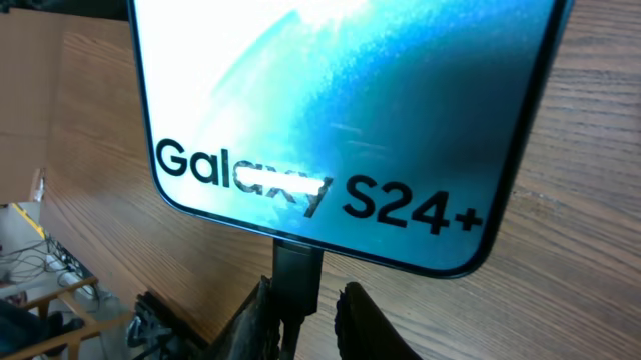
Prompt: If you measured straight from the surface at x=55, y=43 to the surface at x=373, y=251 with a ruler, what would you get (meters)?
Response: 0.859 m.

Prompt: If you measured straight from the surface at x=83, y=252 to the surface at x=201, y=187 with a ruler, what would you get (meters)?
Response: 0.719 m.

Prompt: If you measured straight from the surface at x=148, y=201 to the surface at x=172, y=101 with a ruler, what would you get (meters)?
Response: 0.519 m.

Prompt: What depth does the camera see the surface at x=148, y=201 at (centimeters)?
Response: 52.8 cm.

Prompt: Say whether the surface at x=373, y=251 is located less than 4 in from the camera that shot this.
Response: Yes.

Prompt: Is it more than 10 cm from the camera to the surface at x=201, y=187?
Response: No.

